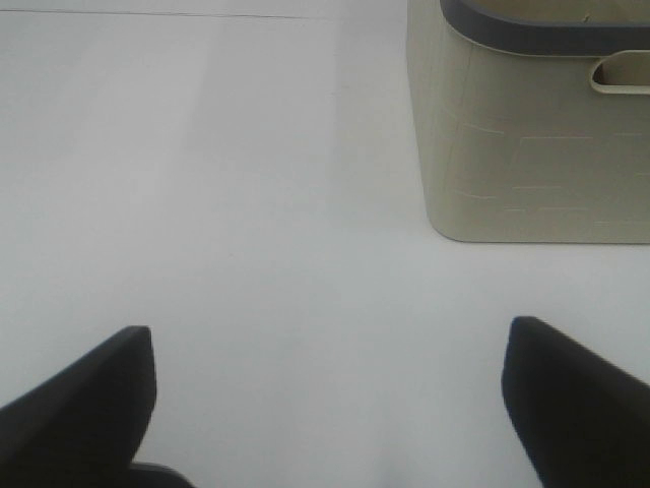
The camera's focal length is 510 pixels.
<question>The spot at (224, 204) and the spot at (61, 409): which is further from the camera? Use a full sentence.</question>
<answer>Comparing how far the spot at (224, 204) and the spot at (61, 409) are from the camera, the farther is the spot at (224, 204).</answer>
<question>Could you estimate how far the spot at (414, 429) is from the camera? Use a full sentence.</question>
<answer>The picture puts the spot at (414, 429) at a depth of 13 inches.</answer>
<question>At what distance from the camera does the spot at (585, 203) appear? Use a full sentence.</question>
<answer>The range from the camera to the spot at (585, 203) is 15 inches.</answer>
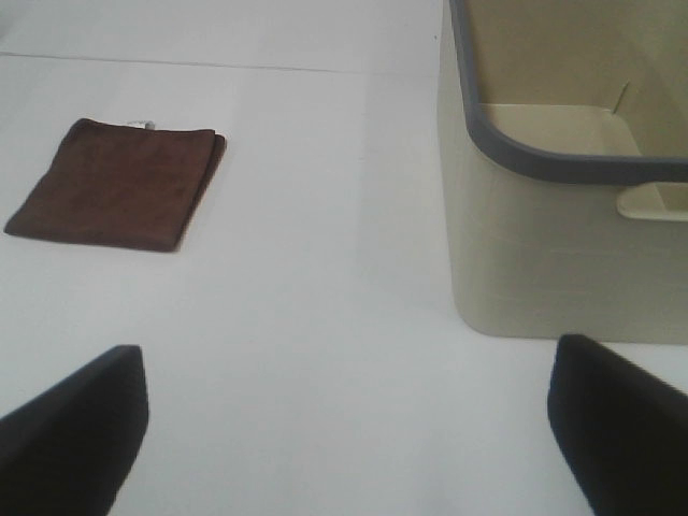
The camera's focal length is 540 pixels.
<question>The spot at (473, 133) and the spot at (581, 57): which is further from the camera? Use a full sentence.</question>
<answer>Comparing how far the spot at (473, 133) and the spot at (581, 57) are from the camera, the farther is the spot at (581, 57).</answer>
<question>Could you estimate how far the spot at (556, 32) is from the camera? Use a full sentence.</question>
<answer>The picture puts the spot at (556, 32) at a depth of 23 inches.</answer>
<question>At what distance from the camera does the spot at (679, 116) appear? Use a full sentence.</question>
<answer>The range from the camera to the spot at (679, 116) is 20 inches.</answer>
